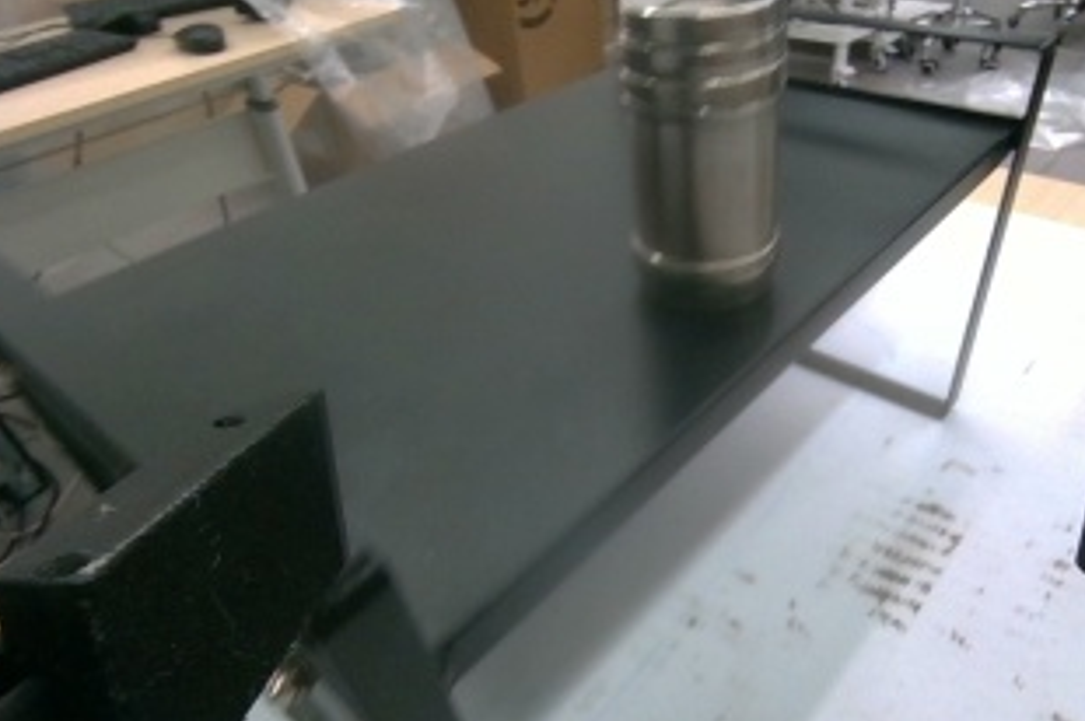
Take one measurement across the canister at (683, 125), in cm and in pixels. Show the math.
True size ≈ 3.6 cm
Edges: (630, 123), (776, 130)
Size in pixels = sqrt((776 - 630)^2 + (130 - 123)^2) = 146 px
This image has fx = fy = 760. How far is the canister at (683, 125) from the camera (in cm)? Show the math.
Depth = focal length * true size / size in pixels = 760 * 3.6 / 146 = 18.7 cm
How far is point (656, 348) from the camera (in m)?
0.20
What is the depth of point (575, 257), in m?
0.24
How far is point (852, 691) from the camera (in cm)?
28.1
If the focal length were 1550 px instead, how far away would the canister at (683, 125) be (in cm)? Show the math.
Depth = focal length * true size / size in pixels = 1550 * 3.6 / 146 = 38.2 cm
